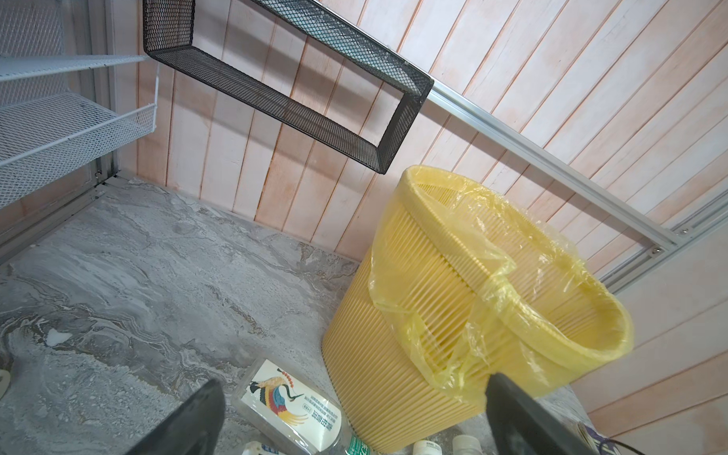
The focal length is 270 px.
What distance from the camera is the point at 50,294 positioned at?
1.022 ft

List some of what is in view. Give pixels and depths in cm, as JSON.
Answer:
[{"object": "crane-label bottle", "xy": [287, 404], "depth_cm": 29.3}, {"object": "bin", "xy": [415, 343], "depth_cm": 25.8}]

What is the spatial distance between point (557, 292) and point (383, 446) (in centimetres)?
30.3

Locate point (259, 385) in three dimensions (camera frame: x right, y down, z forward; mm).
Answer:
(-119, 168, 291)

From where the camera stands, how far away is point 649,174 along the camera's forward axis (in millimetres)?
594

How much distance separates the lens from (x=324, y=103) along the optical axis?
19.45 inches

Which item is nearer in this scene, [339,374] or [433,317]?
[433,317]

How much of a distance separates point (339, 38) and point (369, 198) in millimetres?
314

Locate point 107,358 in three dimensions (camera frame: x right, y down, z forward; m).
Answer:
(-0.299, 0.143, 0.294)

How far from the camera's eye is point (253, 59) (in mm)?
452

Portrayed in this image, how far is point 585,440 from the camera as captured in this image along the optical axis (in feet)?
1.735

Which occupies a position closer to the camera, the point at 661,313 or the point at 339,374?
the point at 339,374

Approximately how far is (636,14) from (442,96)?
320 mm

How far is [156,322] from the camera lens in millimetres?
345

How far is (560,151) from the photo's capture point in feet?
1.860

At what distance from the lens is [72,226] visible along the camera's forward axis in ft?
1.261

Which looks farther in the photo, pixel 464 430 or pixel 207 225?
pixel 207 225

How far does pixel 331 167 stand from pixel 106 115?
0.359 metres
